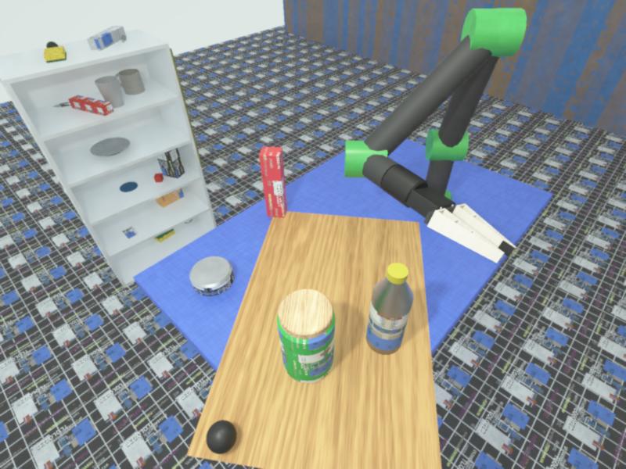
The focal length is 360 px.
The jar located at (x=307, y=334) — depth (cm)? A rough figure will do. Don't use digits.

Fifty centimetres

Between the spot at (x=104, y=75) and the spot at (x=221, y=399), which is further from where the shot was taken?

The spot at (x=104, y=75)

Okay, the box located at (x=273, y=180) versus the bottle located at (x=390, y=310): which one's closer to the camera?

The bottle

Guess how far the ball located at (x=221, y=437) is from the lens. I need it in cm. A rough figure will do. Don't use digits.

Fifty centimetres

Can you tell how far the spot at (x=174, y=107) is from the camera (cm)? A rough figure will do. Don't use digits.

One hundred sixty-nine centimetres

